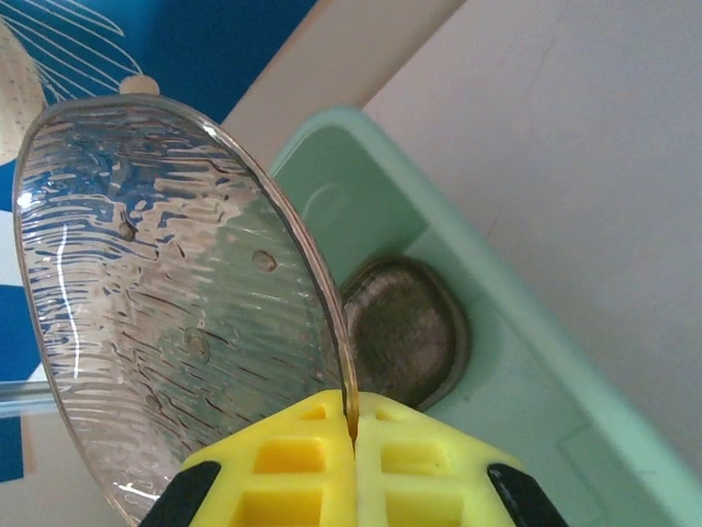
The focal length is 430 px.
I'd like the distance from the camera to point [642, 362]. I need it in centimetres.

~31.5 centimetres

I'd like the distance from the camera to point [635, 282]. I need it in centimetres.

~32.4 centimetres

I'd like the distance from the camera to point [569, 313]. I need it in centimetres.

~34.8 centimetres

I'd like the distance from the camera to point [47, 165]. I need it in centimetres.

~14.8 centimetres

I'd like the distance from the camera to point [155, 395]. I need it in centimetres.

~16.6 centimetres

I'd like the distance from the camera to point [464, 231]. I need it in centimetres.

~21.1 centimetres

